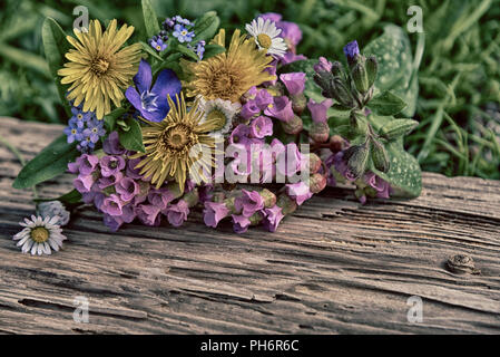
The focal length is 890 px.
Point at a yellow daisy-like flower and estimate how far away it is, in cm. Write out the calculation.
Position in the image: (100, 67)
Opposite edges: (86, 111), (115, 20)
Apparent span = sqrt((115 - 86)**2 + (111 - 20)**2) = 96 px
Actual span ~ 4.1 cm
Distance = focal length * actual span / apparent span = 890 * 4.1 / 96 = 38.0 cm
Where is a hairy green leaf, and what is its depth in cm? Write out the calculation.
Position in the image: (47, 163)
Opposite edges: (15, 187), (75, 144)
Apparent span = sqrt((75 - 15)**2 + (187 - 144)**2) = 74 px
Actual span ~ 3.4 cm
Distance = focal length * actual span / apparent span = 890 * 3.4 / 74 = 40.9 cm
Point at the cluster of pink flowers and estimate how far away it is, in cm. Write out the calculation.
Position in the image: (128, 190)
Opposite edges: (69, 164), (187, 214)
Apparent span = sqrt((187 - 69)**2 + (214 - 164)**2) = 128 px
Actual span ~ 5.9 cm
Distance = focal length * actual span / apparent span = 890 * 5.9 / 128 = 41.0 cm
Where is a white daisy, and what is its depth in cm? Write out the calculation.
Position in the image: (40, 235)
Opposite edges: (13, 239), (61, 231)
Apparent span = sqrt((61 - 13)**2 + (239 - 231)**2) = 49 px
Actual span ~ 2.3 cm
Distance = focal length * actual span / apparent span = 890 * 2.3 / 49 = 41.8 cm
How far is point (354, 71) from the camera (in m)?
0.39
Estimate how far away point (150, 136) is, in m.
0.39
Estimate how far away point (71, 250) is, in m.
0.42
